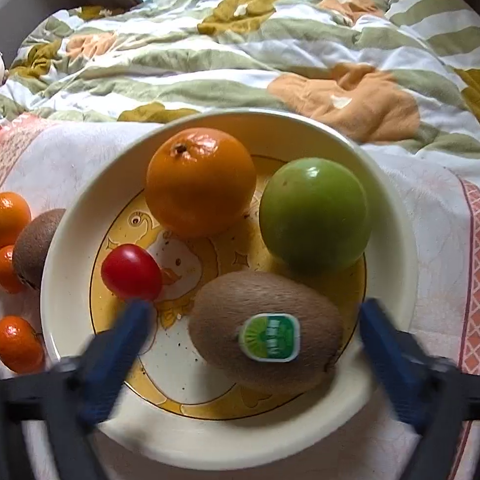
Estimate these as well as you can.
the green apple at x=315, y=224 to the brown fuzzy kiwi at x=233, y=297 dist: 4.3 cm.
the green apple at x=315, y=224 width (real): 4.8 cm.
far object the brown fuzzy kiwi at x=233, y=297 vs the red tomato: The red tomato.
